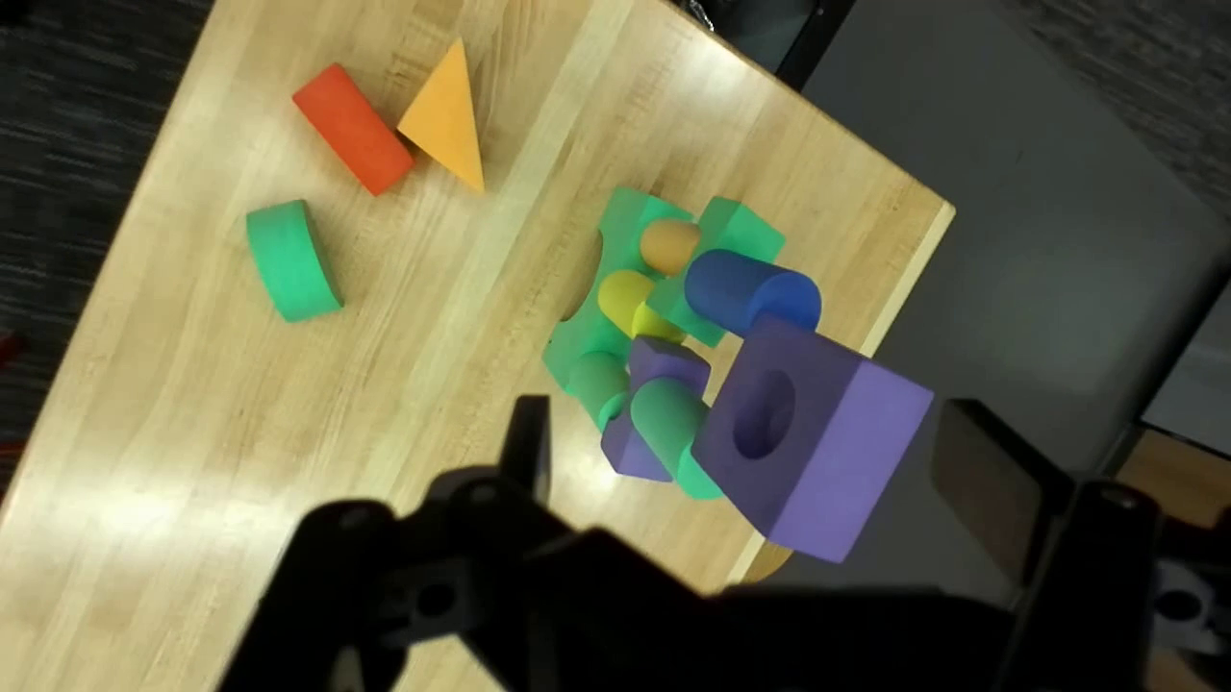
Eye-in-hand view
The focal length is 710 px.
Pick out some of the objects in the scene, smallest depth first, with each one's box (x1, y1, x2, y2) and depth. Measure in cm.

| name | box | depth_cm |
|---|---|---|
| purple block with hole | [692, 315, 933, 562] | 26.5 |
| blue cylinder | [685, 250, 821, 337] | 33.5 |
| green block | [630, 378, 722, 499] | 35.8 |
| green block | [647, 197, 785, 347] | 38.5 |
| purple block with hole | [601, 336, 710, 482] | 40.4 |
| red block | [292, 63, 414, 195] | 44.1 |
| orange cylinder | [640, 219, 701, 276] | 45.0 |
| green half-round block | [246, 200, 342, 322] | 46.1 |
| green block | [565, 352, 629, 432] | 46.2 |
| orange triangular block | [397, 38, 485, 191] | 46.4 |
| green block | [543, 187, 691, 390] | 51.4 |

